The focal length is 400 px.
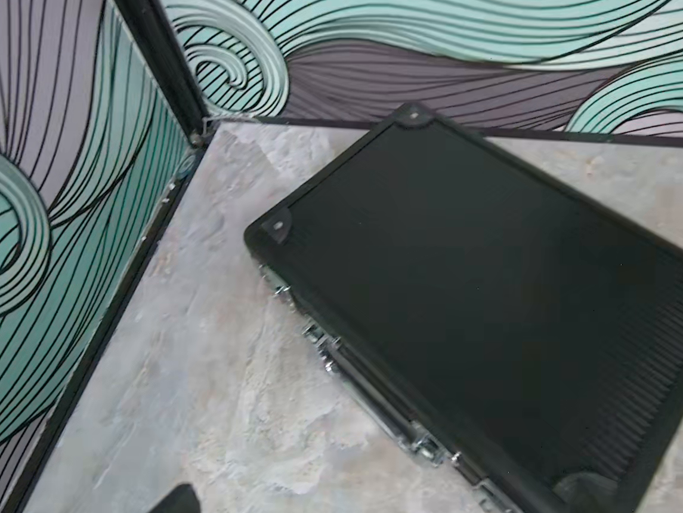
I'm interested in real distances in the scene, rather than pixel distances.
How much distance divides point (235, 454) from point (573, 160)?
1.320ft

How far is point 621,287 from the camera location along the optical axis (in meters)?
0.257

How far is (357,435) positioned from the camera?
28.9cm

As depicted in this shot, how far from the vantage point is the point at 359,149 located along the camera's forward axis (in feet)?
1.153

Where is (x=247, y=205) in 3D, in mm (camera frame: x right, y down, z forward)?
(-93, -47, 421)

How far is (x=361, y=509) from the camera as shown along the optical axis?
26.6 cm

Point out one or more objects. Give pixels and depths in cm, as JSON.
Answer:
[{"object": "black case", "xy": [498, 306], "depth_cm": 26.5}]

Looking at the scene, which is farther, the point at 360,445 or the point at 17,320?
the point at 17,320

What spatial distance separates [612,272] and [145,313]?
37.5cm

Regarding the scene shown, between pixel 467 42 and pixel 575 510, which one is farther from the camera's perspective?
pixel 467 42

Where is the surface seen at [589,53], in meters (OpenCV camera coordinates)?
(0.247, -0.189, 0.382)

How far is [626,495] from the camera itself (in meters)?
0.196

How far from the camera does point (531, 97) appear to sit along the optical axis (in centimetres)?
42.7

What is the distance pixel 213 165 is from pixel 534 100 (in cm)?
36.0

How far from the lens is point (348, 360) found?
28.9cm

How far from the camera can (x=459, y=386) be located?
0.794ft

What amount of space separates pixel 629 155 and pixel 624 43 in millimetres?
101

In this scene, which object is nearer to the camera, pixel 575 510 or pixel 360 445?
pixel 575 510
